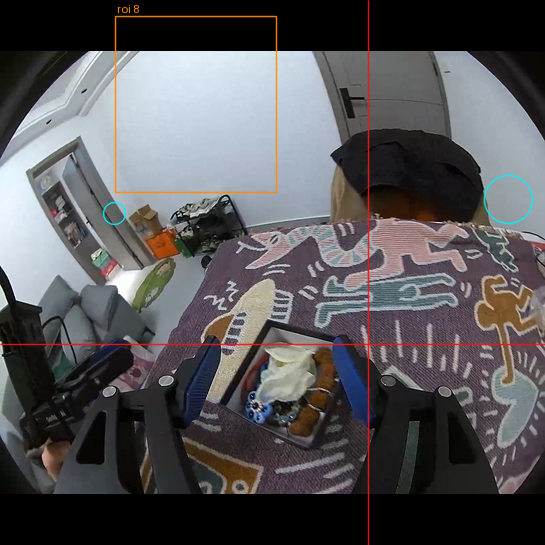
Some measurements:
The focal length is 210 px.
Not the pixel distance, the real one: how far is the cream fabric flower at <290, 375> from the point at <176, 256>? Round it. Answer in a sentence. The 3D distance between the cream fabric flower at <290, 375> and the point at <176, 256> comes to 2.4 m.
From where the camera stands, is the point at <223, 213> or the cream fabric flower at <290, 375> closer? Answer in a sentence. Out of the point at <223, 213> and the cream fabric flower at <290, 375>, closest to the camera is the cream fabric flower at <290, 375>.
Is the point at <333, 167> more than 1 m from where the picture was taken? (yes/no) yes
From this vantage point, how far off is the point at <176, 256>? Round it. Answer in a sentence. The camera is separated from the point at <176, 256> by 2.3 m.
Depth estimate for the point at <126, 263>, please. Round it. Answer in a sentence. The distance from the camera to the point at <126, 263> is 2.5 m.
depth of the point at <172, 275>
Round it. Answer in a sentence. The distance from the camera to the point at <172, 275> is 2.0 m.
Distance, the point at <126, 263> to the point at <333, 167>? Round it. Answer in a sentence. A straight line from the point at <126, 263> to the point at <333, 167> would be 3.0 m long.
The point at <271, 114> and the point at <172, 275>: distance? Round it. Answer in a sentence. The distance separating the point at <271, 114> and the point at <172, 275> is roughly 1.8 m.
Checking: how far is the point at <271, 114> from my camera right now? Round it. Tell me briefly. The point at <271, 114> sits 1.1 m from the camera.
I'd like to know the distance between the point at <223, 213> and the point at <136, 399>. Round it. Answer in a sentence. From the point at <223, 213> to the point at <136, 399> it is 1.8 m.
